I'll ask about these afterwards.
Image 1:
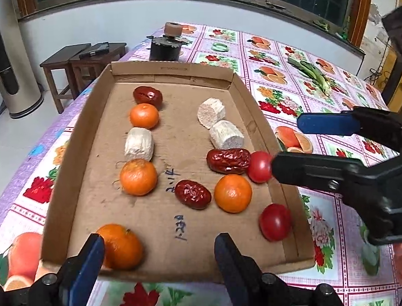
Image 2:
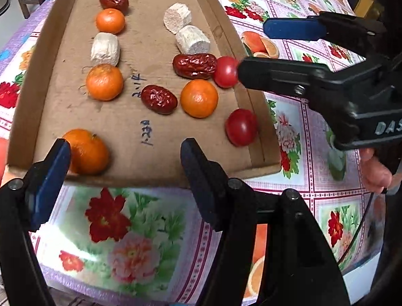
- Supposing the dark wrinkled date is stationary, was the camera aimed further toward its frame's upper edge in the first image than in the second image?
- Yes.
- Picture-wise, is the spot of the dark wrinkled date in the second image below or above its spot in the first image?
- Above.
